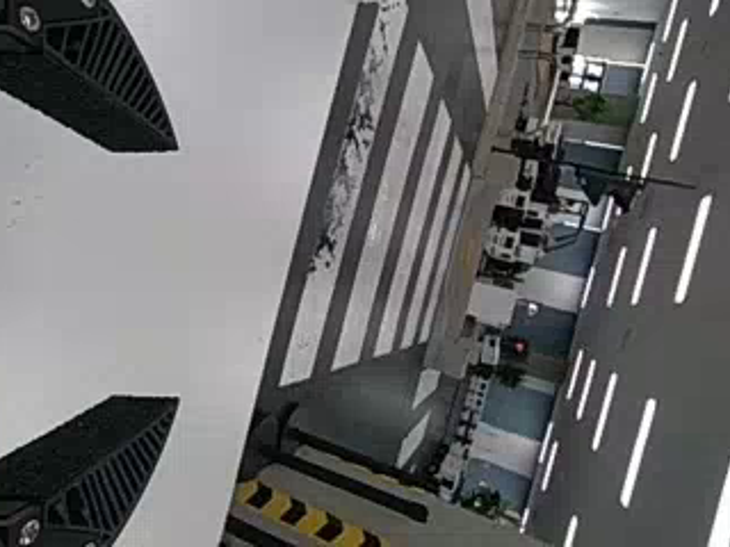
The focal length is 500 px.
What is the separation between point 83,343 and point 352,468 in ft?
9.31

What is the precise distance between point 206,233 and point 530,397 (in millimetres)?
14683

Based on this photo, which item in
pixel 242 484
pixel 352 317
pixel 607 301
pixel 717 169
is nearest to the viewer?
pixel 242 484

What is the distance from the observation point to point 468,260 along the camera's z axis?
7.45 m

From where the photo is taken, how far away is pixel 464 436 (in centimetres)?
1443.5

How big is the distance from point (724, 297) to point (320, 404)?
12.455ft

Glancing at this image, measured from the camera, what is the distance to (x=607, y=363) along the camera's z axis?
28.861ft

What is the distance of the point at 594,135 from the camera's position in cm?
1392.0

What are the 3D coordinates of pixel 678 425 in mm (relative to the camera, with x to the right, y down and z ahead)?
(2989, 1451, 4780)

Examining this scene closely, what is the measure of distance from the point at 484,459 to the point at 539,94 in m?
9.97

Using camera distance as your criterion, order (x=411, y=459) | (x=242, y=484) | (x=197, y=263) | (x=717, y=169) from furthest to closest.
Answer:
(x=411, y=459)
(x=717, y=169)
(x=242, y=484)
(x=197, y=263)

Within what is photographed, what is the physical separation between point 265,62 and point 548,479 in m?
12.54

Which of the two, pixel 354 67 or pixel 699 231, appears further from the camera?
pixel 699 231

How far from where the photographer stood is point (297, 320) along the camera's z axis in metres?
2.58

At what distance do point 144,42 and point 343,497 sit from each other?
99.83 inches

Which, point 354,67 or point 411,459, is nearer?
point 354,67

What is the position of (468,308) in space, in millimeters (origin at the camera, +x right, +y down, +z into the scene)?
(1803, 620, 8733)

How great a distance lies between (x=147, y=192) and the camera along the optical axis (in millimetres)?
401

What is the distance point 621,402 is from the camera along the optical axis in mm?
7152

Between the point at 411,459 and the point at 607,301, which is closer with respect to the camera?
the point at 411,459

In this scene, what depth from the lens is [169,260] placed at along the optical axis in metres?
0.45

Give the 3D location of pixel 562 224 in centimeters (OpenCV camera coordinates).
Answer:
(533.5, -133.2, 1355.6)

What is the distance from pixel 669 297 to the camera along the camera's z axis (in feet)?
20.26
